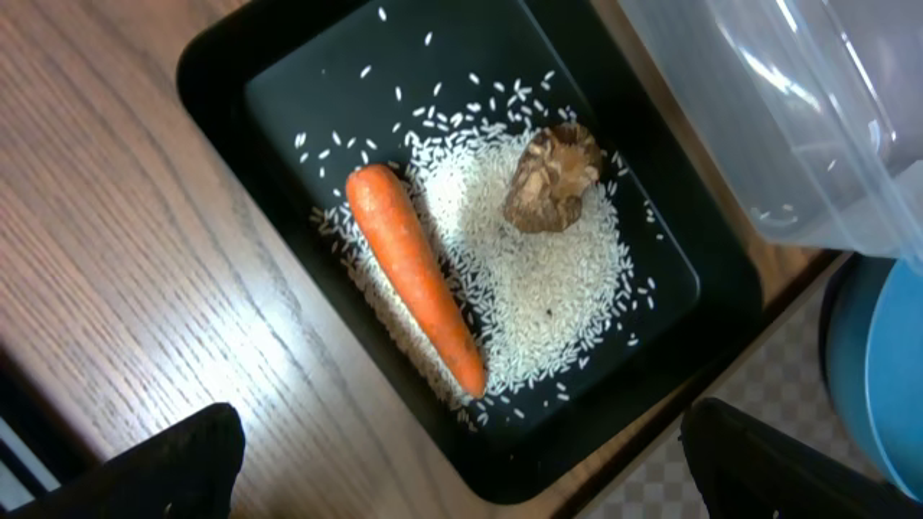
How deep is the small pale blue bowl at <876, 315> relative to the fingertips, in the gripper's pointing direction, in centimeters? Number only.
14.0
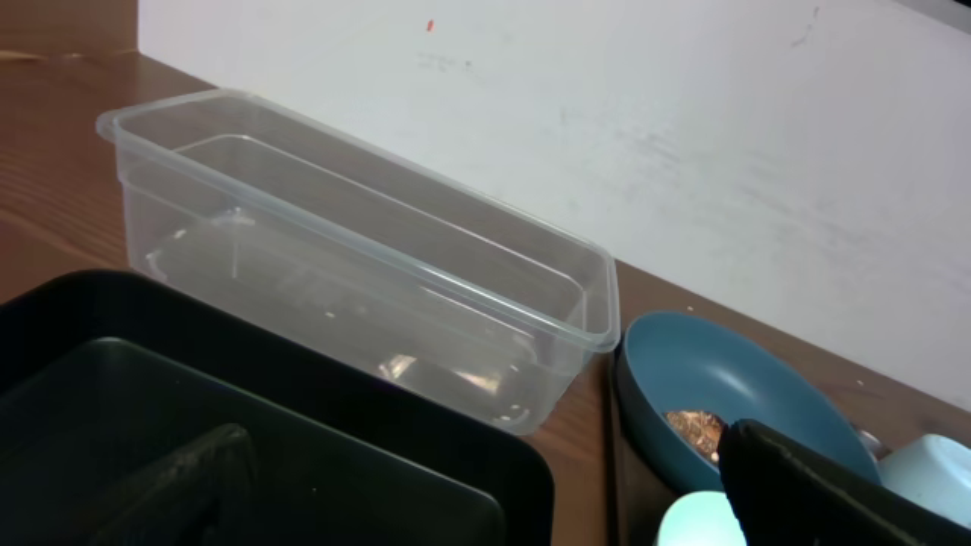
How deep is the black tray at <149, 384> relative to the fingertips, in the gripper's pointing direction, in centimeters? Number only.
13.4
